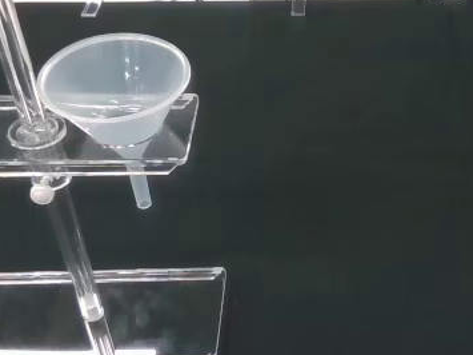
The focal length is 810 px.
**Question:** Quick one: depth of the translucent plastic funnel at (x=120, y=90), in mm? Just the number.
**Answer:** 528

